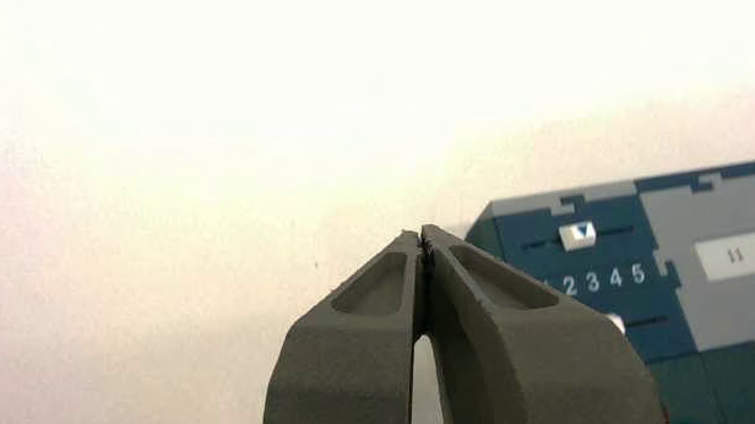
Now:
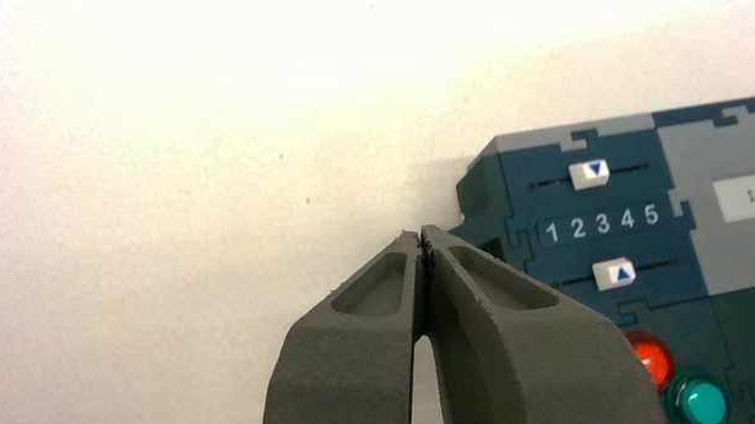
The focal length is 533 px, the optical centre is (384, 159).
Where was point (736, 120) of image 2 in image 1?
[711, 186]
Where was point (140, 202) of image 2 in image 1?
[159, 267]
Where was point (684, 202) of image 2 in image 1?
[668, 262]
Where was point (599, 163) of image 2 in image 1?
[586, 225]
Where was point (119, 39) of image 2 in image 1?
[147, 117]
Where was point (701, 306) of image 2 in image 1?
[691, 362]
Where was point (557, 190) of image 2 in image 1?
[548, 251]
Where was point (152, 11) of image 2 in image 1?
[178, 92]
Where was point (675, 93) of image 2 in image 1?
[659, 164]
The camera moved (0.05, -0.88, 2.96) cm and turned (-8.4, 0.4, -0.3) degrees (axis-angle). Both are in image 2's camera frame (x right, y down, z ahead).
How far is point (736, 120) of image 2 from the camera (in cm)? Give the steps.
Match in image 1: (711, 186)
Lens distortion: small
Without the rotation = (711, 186) rotated by (8.4, -0.4, 0.3) degrees = (707, 109)
Shift in x = 707 - 736 = -29 px
Pixels from centre = 707 - 384 = 323 px
Depth = (focal length * move right - pixels from centre * move ahead) / shift = (533 * 0.05 - 323 * 2.96) / (-29) = (26.65 - 956.08) / (-29) = -929.43 / (-29) = 32.0 cm
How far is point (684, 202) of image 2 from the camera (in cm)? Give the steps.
Match in image 1: (668, 262)
Lens distortion: small
Without the rotation = (668, 262) rotated by (8.4, -0.4, 0.3) degrees = (658, 184)
Shift in x = 658 - 684 = -26 px
Pixels from centre = 658 - 384 = 274 px
Depth = (focal length * move right - pixels from centre * move ahead) / shift = (533 * 0.05 - 274 * 2.96) / (-26) = (26.65 - 811.04) / (-26) = -784.39 / (-26) = 30.2 cm
